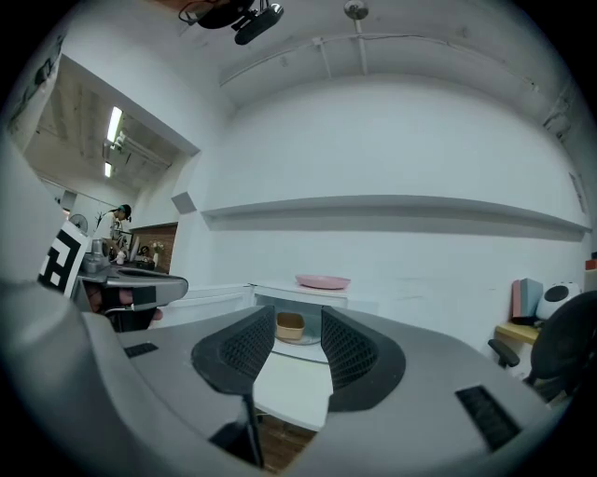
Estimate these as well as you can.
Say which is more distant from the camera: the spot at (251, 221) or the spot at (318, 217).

The spot at (251, 221)

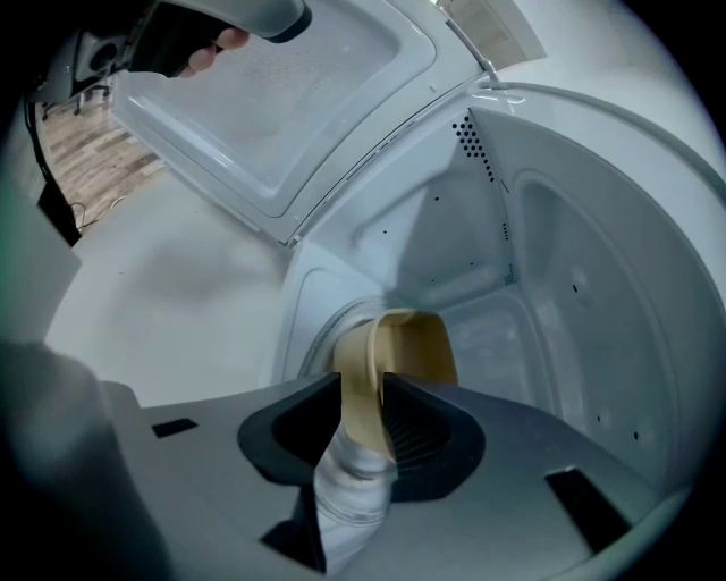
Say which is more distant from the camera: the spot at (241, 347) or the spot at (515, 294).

The spot at (515, 294)

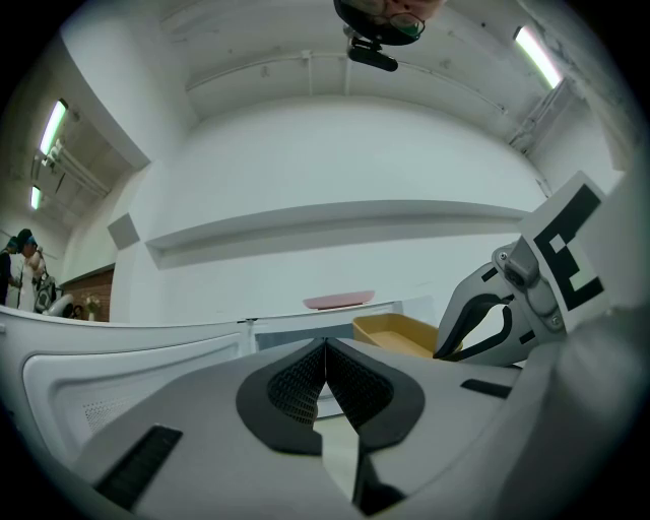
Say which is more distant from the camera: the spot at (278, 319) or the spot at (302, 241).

The spot at (302, 241)

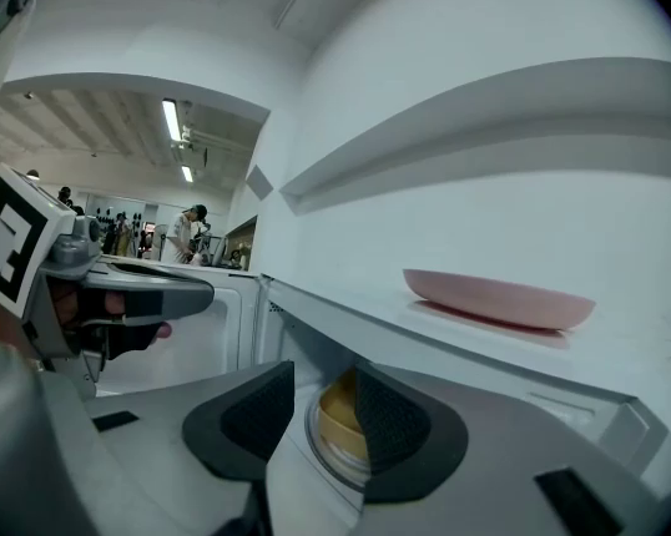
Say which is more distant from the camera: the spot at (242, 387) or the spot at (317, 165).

The spot at (317, 165)

